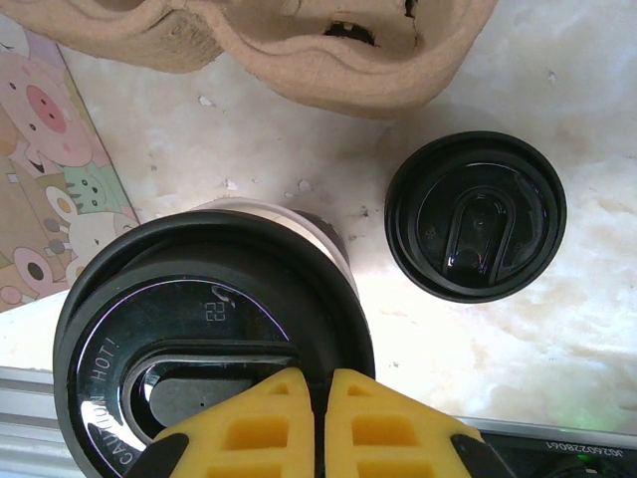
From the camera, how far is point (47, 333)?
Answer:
28.9cm
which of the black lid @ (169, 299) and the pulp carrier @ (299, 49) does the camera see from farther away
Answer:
The pulp carrier
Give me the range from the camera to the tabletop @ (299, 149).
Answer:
24.0cm
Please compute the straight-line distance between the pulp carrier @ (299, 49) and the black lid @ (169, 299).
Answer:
9.9cm
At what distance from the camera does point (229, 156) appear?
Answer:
24.7cm
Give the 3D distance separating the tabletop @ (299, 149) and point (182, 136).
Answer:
7.6cm
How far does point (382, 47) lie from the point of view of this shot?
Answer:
16.7cm
